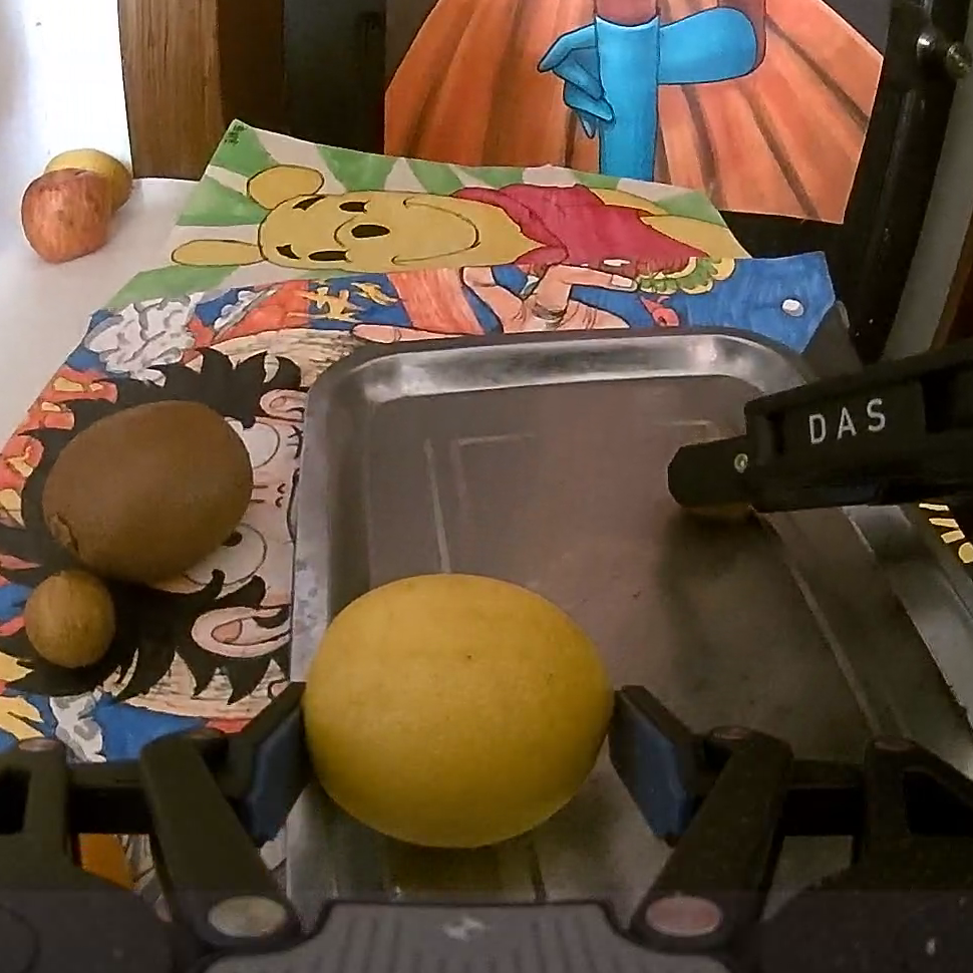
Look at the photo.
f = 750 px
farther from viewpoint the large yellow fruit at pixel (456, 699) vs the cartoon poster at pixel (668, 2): cartoon poster
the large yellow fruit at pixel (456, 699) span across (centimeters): 5
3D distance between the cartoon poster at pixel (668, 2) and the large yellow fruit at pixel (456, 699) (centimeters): 80
